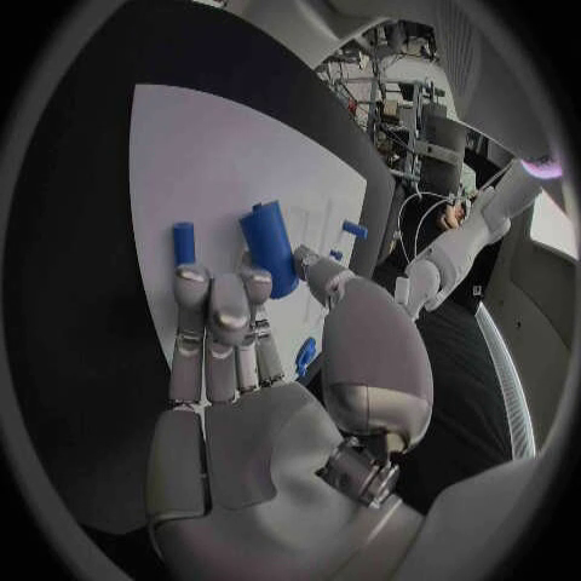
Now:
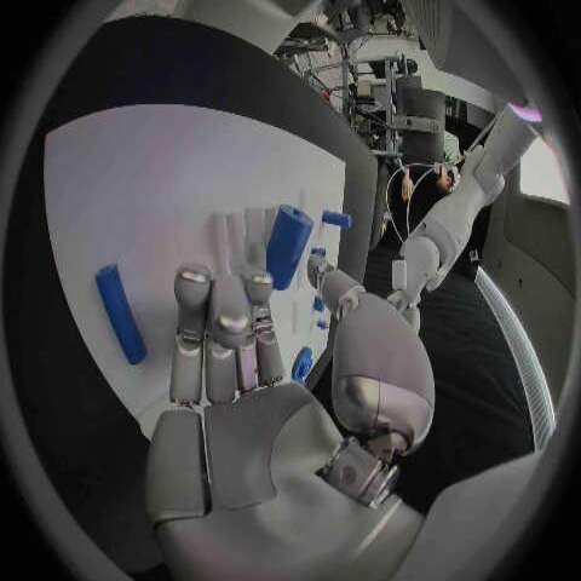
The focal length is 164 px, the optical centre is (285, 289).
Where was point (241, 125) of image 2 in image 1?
[294, 137]
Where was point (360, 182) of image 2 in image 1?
[376, 199]
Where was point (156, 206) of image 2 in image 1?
[226, 185]
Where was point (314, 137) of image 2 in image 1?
[344, 155]
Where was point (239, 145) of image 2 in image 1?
[290, 153]
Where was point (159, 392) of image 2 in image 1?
hidden
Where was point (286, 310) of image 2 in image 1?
[302, 298]
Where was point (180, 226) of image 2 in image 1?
[241, 207]
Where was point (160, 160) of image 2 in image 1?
[233, 149]
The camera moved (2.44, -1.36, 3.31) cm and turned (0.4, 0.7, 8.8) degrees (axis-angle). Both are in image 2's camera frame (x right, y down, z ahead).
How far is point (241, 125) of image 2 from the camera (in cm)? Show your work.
Same point in image 1: (294, 137)
Lens distortion: too large to triangulate
Depth by eye ≈ 10.7 cm
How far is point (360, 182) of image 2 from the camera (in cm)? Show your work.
Same point in image 1: (376, 199)
Lens distortion: too large to triangulate
Depth by eye ≈ 37.6 cm
